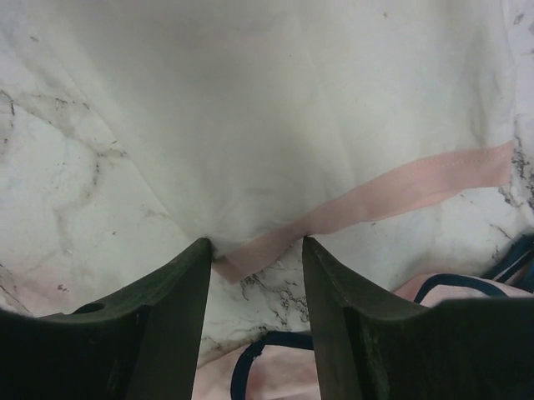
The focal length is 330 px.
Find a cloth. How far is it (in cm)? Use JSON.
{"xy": [279, 121], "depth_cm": 14.2}
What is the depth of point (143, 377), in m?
0.070
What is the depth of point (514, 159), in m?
0.148
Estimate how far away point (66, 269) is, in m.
0.165
